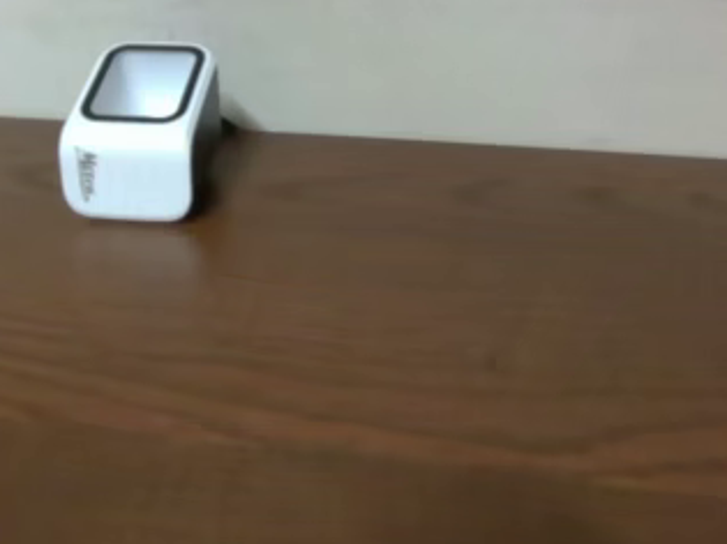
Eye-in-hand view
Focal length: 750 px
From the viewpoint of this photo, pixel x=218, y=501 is 30.3 centimetres away.
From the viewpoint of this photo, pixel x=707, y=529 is 29.7 centimetres away.
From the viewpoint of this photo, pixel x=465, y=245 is 47.4 centimetres away.
